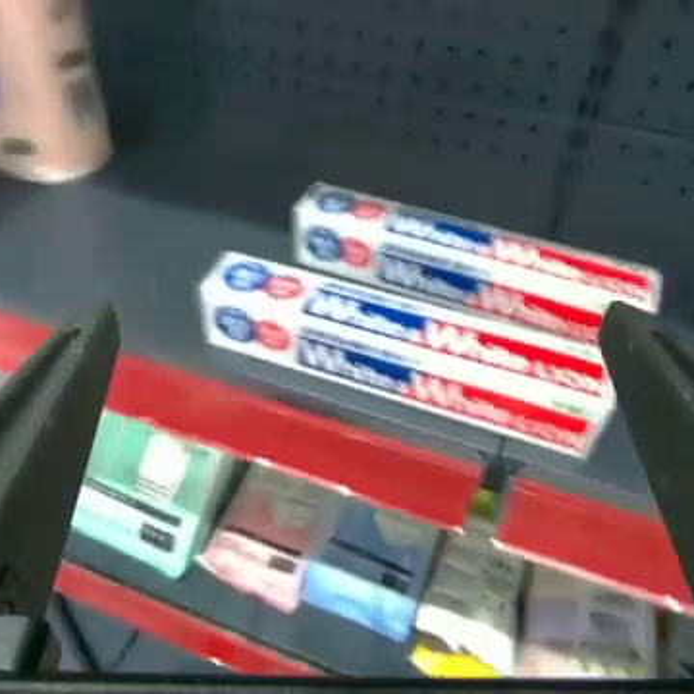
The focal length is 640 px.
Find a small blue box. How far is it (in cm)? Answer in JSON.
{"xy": [367, 577], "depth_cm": 65.9}
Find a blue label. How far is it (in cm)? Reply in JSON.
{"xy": [234, 320], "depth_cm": 35.0}
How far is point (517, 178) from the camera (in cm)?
51.1
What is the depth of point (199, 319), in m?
0.392
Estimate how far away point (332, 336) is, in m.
0.327
